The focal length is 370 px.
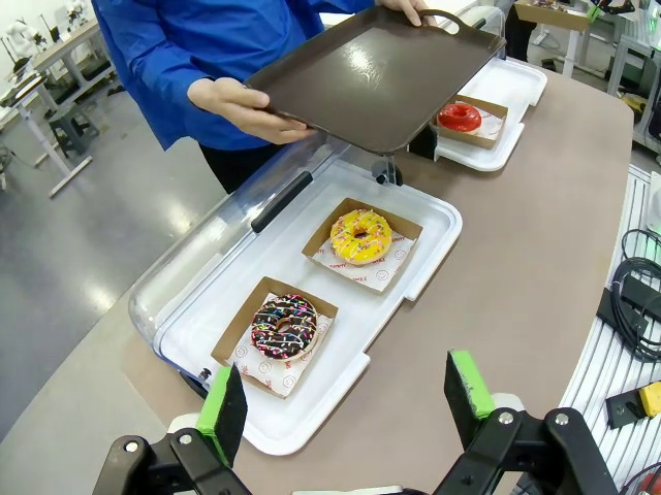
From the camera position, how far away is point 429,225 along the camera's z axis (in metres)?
0.58

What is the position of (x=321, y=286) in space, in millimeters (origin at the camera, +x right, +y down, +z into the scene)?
(-12, 49, 554)

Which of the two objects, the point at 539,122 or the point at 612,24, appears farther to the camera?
the point at 612,24

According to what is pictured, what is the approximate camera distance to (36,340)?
1685mm

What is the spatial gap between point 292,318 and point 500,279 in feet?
1.01

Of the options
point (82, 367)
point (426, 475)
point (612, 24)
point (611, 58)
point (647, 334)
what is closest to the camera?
point (426, 475)

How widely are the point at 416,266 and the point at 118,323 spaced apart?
1.70 meters

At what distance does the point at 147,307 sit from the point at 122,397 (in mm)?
1428

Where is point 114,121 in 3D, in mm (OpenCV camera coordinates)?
(-2027, -1239, 2956)

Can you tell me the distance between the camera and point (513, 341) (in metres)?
0.46

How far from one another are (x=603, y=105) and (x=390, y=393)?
872 millimetres

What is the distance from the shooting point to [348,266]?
559 mm

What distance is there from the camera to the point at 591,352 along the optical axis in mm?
556

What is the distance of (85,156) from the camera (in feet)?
8.78

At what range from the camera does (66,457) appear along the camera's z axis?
1.27m

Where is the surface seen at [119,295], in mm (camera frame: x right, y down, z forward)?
(-1132, 229, 1784)

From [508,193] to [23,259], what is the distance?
299.5cm

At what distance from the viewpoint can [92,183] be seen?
7.960 feet

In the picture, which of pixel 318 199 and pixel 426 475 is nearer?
pixel 426 475

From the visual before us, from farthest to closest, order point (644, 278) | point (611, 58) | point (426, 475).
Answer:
point (611, 58)
point (644, 278)
point (426, 475)

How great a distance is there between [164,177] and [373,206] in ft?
6.84

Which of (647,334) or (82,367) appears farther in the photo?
(82,367)

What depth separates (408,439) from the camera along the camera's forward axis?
0.42m
